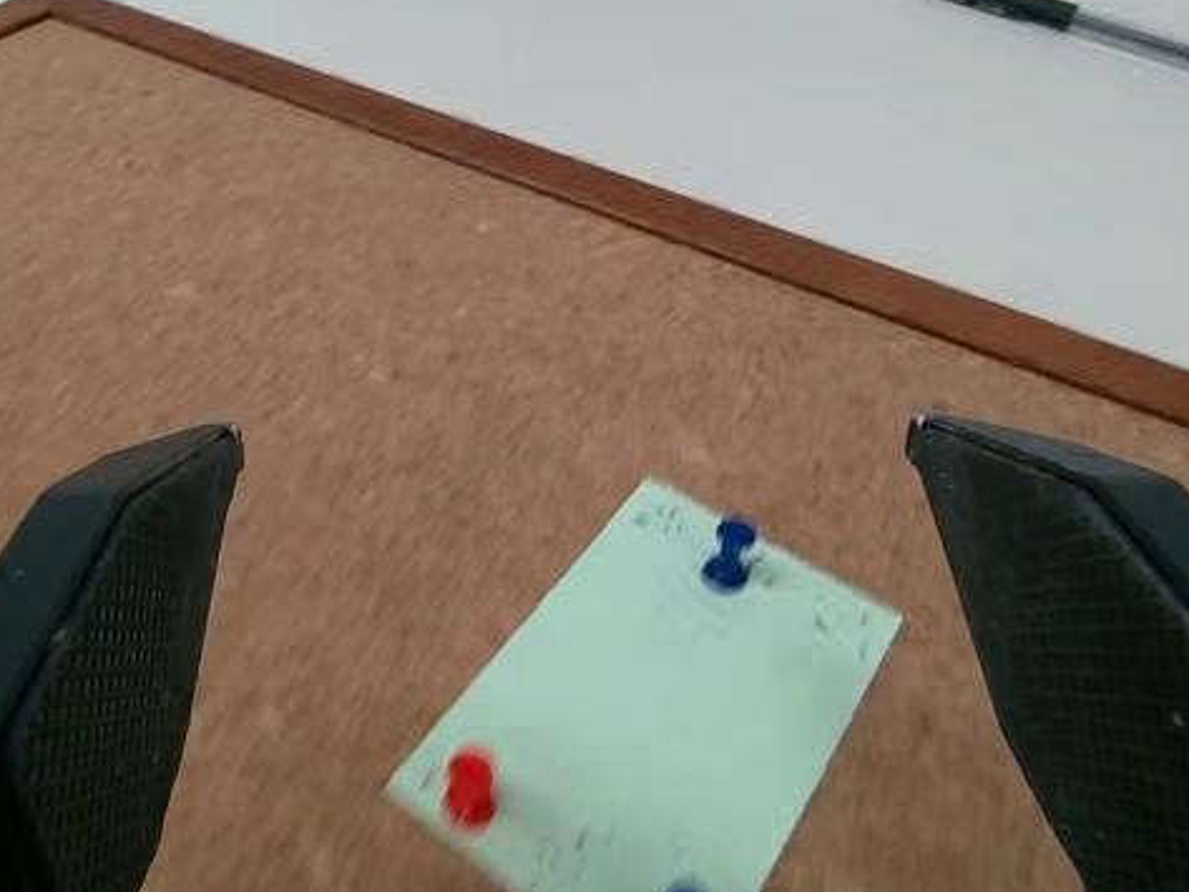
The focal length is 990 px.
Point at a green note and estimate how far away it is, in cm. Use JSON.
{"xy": [647, 750], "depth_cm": 14.9}
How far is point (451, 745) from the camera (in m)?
0.148
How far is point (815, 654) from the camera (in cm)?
16.1
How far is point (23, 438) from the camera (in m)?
0.190
